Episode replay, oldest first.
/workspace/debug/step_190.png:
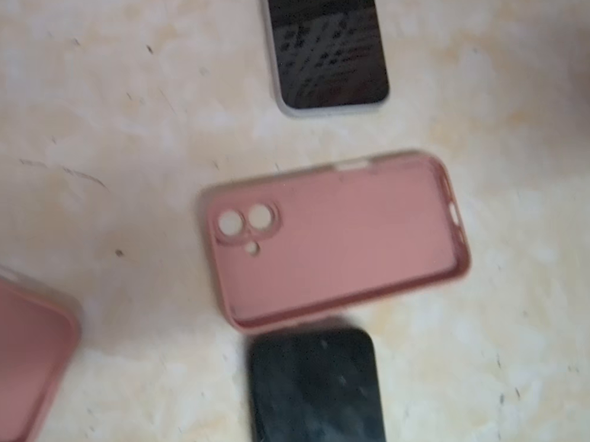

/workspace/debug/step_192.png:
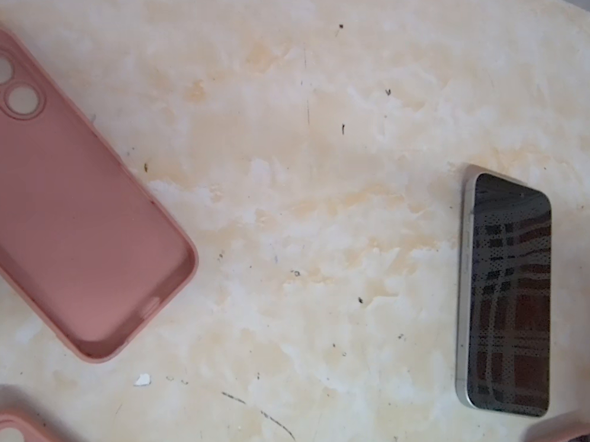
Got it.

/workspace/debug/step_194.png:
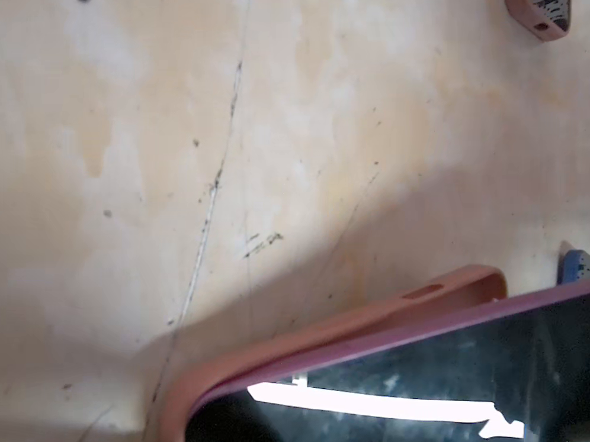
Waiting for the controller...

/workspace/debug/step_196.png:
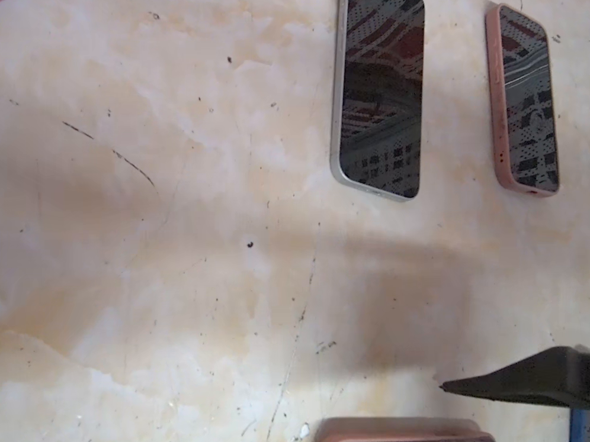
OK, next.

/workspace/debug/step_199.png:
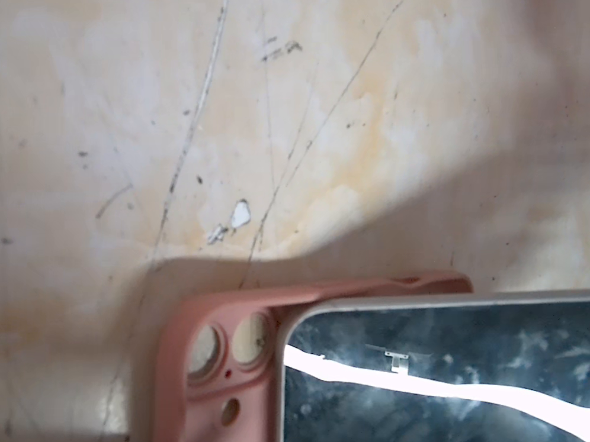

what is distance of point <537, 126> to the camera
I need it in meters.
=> 0.252 m
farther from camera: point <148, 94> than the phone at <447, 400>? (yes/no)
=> no
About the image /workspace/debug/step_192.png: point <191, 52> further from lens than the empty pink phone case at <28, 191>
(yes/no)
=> yes
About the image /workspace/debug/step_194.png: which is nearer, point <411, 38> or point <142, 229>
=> point <142, 229>
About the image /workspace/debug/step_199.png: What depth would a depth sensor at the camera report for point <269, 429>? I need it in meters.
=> 0.113 m
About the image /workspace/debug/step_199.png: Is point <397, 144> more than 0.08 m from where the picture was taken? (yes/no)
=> yes
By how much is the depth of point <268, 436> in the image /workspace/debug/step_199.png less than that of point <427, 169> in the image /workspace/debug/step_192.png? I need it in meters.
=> 0.183 m
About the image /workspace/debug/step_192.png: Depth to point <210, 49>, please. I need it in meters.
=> 0.239 m
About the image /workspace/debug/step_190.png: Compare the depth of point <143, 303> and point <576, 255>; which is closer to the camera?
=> point <143, 303>
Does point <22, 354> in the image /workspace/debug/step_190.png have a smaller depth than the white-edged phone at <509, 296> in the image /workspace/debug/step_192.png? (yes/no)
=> yes
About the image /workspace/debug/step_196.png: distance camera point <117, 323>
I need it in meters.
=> 0.166 m
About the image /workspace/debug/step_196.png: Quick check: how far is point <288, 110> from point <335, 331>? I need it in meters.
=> 0.125 m
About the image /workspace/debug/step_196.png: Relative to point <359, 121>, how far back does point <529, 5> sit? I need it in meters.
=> 0.175 m
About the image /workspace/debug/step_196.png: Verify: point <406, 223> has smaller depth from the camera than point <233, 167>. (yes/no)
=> no
